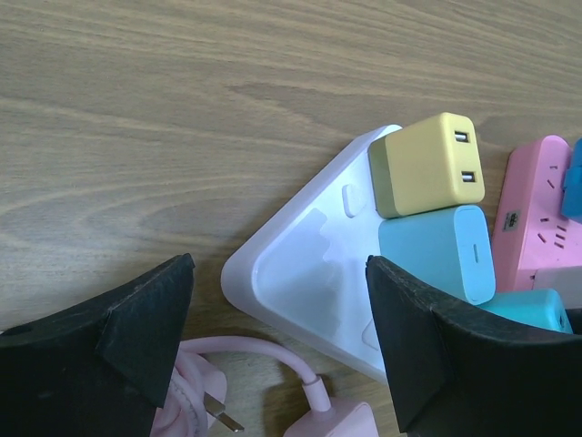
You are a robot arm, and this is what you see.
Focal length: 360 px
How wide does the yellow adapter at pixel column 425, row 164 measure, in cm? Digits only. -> 4.8
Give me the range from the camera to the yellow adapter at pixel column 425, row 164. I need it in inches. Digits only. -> 6.2
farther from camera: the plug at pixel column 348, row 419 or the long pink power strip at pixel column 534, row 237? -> long pink power strip
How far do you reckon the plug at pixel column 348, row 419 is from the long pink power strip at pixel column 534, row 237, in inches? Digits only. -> 6.8
